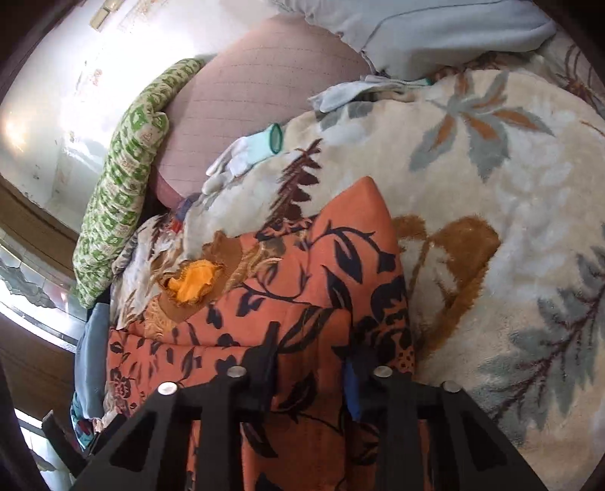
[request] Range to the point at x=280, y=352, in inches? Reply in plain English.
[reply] The camera sees the point at x=280, y=352 at a depth of 3.7 in.
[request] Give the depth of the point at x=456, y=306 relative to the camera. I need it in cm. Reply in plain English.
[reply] The distance from the camera to the point at x=456, y=306 is 10.5 cm.
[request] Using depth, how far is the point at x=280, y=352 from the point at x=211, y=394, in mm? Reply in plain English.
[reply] The vector from the point at x=280, y=352 to the point at x=211, y=394 has a length of 37 mm.
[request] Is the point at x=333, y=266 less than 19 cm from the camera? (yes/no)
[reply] yes
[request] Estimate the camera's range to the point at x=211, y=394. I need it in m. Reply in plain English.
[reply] The estimated depth of the point at x=211, y=394 from the camera is 0.064 m.
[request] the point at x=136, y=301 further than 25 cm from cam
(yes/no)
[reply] yes
